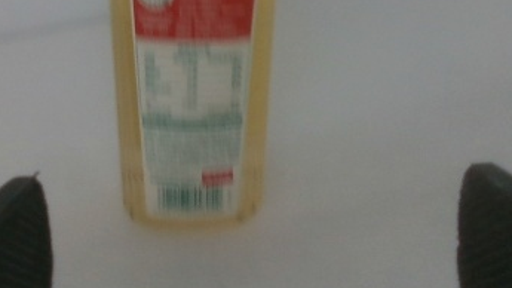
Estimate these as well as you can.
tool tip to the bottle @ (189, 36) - 115 mm
